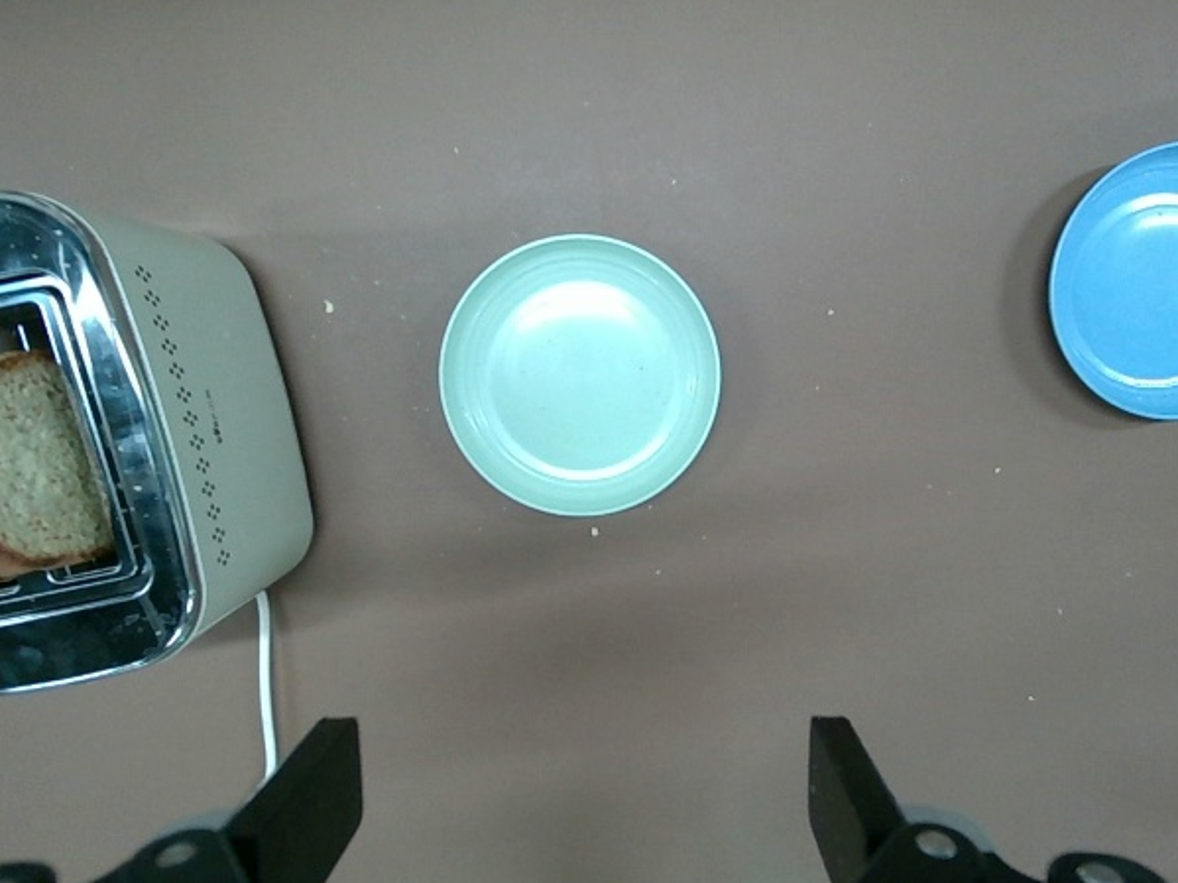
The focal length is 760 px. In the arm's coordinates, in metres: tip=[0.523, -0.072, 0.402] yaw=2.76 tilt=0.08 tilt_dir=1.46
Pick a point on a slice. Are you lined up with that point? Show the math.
Slice: at (54, 514)
Where the gripper would land: (610, 440)
Gap right in the image ≈ -0.271 m
Gap up in the image ≈ -0.001 m
Image right, in the arm's axes = (cos(yaw), sin(yaw)) = (cos(2.76), sin(2.76)) = (-0.928, 0.372)
Image up, in the arm's axes = (-sin(yaw), cos(yaw)) = (-0.372, -0.928)
Move = gap right * image right + gap up * image up = -0.271 * (-0.928, 0.372) + (-0.001) * (-0.372, -0.928) = (0.252, -0.100) m
Target = tip + move = (0.523, -0.072) + (0.252, -0.100) = (0.775, -0.172) m
Distance to move = sqrt(0.252^2 + (-0.100)^2) = 0.271 m
Lined up (within 0.02 m)? 0.271 >= 0.02, so no
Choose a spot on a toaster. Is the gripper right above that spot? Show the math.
Toaster: at (150, 319)
Where the gripper would land: (610, 440)
Gap right in the image ≈ -0.238 m
Gap up in the image ≈ 0.093 m
Image right, in the arm's axes = (cos(yaw), sin(yaw)) = (cos(2.76), sin(2.76)) = (-0.928, 0.372)
Image up, in the arm's axes = (-sin(yaw), cos(yaw)) = (-0.372, -0.928)
Move = gap right * image right + gap up * image up = -0.238 * (-0.928, 0.372) + 0.093 * (-0.372, -0.928) = (0.186, -0.175) m
Target = tip + move = (0.523, -0.072) + (0.186, -0.175) = (0.709, -0.247) m
Distance to move = sqrt(0.186^2 + (-0.175)^2) = 0.255 m
Lined up (within 0.02 m)? 0.255 >= 0.02, so no
